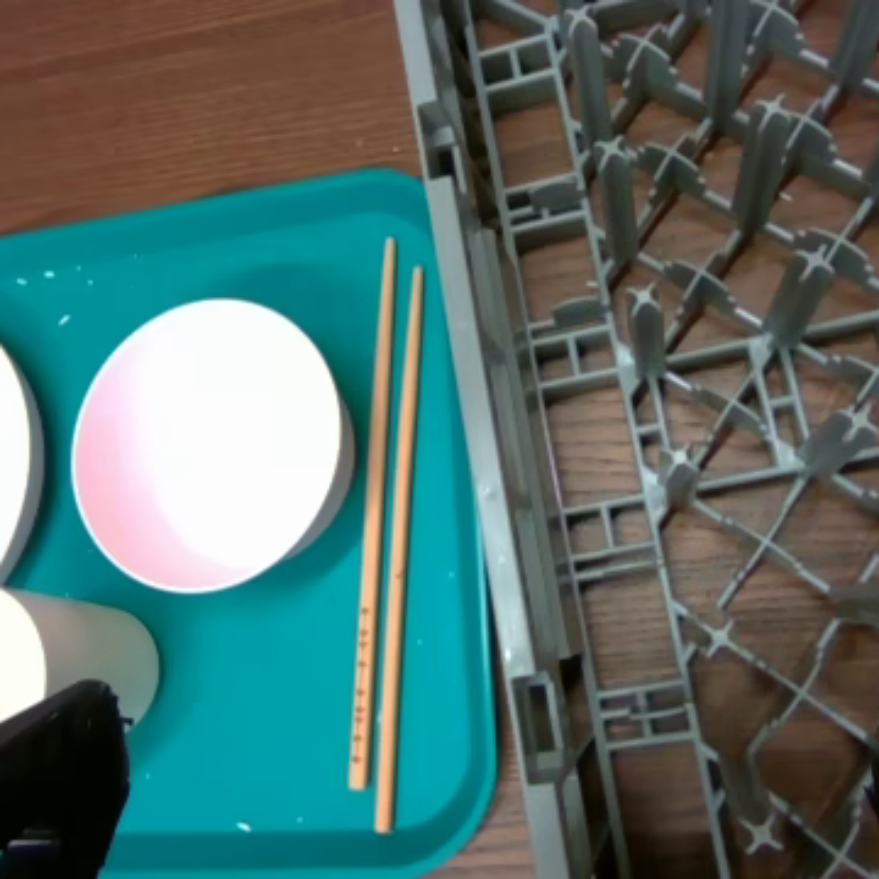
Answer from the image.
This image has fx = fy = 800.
Q1. After a horizontal flip of this frame, like a selfie preview, where would the dish rack near (860, 240) appear: left or right?
A1. left

Q2. On a centred gripper, which side is a bumper pad against the pale round plate near (216, 428) least needed, left or right?
A2. right

Q3. Where, left or right, would the pale round plate near (216, 428) be in a left-right mirrored copy of the picture?
A3. right

